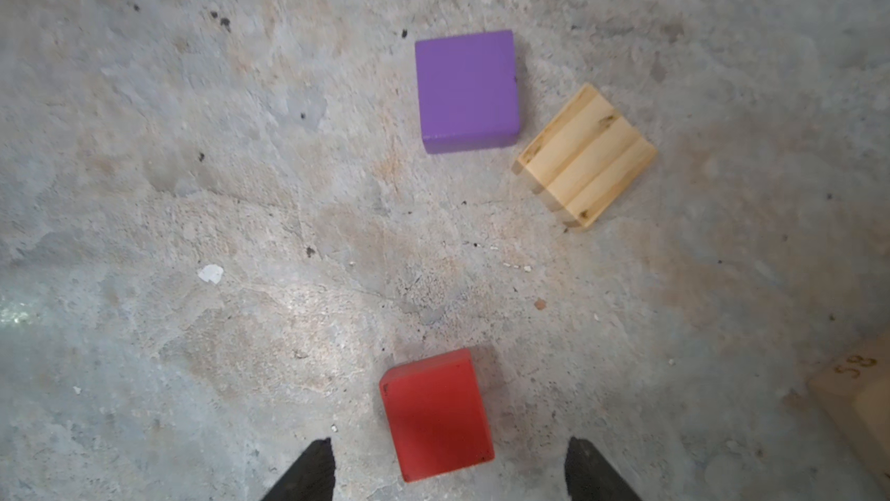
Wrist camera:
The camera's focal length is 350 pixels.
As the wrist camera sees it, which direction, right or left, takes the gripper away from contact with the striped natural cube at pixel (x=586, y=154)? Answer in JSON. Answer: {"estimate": "left"}
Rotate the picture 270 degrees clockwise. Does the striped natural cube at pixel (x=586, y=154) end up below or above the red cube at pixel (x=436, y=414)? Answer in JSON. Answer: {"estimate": "above"}
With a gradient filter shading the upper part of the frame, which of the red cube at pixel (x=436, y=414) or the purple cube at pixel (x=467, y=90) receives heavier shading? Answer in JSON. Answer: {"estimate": "the purple cube"}
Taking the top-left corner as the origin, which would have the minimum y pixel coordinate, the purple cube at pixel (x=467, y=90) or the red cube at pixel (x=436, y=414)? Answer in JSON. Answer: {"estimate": "the purple cube"}
